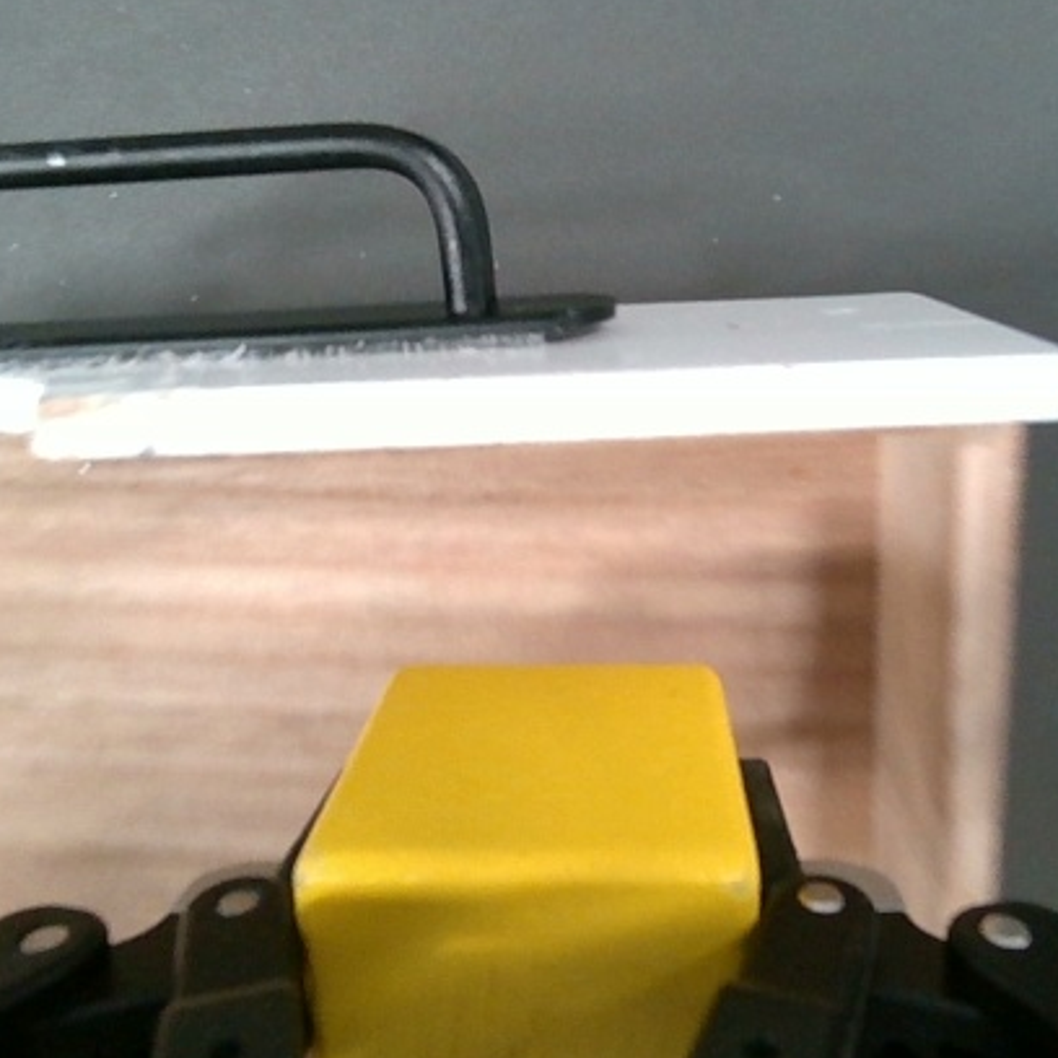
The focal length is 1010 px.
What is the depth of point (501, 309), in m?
0.17
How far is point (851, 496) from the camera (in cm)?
20.8
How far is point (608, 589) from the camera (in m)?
0.22
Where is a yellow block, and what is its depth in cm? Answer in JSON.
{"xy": [527, 875], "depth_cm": 10.3}
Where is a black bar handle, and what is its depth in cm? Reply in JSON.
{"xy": [291, 149], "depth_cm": 15.9}
